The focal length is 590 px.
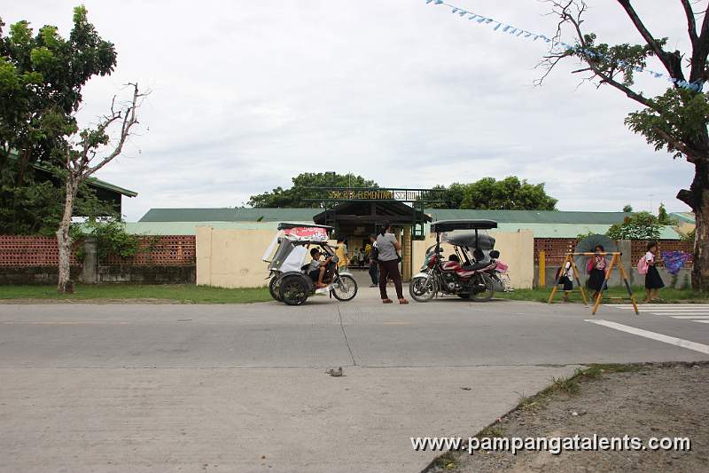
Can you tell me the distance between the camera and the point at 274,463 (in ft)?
14.0

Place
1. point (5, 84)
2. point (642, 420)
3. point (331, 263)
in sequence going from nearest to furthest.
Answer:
point (642, 420) → point (331, 263) → point (5, 84)

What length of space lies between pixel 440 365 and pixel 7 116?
17775 millimetres

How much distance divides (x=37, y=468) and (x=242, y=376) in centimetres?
268

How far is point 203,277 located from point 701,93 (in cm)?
1558

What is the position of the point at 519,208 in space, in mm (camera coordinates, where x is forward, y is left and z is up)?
(51219, -14325, 2458)

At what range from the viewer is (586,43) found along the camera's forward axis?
16.6 metres

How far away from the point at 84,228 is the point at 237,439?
1763 cm

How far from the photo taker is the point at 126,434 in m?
4.79

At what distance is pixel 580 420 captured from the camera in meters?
4.99

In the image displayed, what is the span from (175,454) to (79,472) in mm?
651

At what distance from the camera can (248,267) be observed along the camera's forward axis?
2031cm

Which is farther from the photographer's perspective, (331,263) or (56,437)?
(331,263)

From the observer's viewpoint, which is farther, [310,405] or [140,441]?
[310,405]

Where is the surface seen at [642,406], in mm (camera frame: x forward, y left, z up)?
(5293, -2584, -1524)

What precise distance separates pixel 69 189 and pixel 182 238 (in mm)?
4206

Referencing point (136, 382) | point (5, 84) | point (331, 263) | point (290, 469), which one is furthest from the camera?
point (5, 84)

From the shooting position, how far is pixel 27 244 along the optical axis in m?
19.7

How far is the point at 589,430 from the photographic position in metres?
4.71

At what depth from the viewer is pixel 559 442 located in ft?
14.7

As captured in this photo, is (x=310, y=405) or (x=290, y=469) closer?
(x=290, y=469)

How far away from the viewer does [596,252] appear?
48.8 feet

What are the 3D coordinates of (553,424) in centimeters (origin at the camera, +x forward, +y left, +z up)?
(491, -165, -156)
